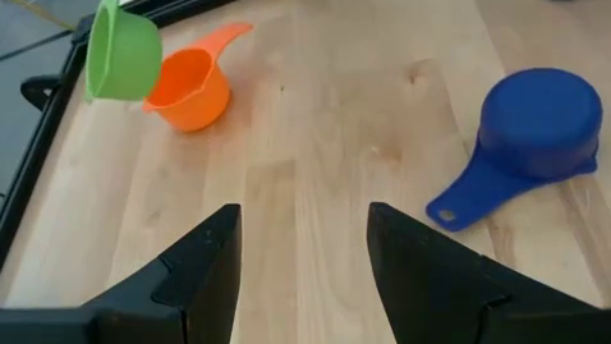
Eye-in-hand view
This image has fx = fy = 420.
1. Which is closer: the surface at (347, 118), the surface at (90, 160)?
Depth-wise, of the surface at (347, 118) and the surface at (90, 160), the nearer is the surface at (347, 118).
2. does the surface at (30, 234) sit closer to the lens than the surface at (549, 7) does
No.
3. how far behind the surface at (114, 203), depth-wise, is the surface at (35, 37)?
Depth-wise, the surface at (35, 37) exceeds the surface at (114, 203) by 2.411 m.
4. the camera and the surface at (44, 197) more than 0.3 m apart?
Yes.
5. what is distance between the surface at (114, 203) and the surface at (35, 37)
The surface at (114, 203) and the surface at (35, 37) sit about 3.177 m from each other.
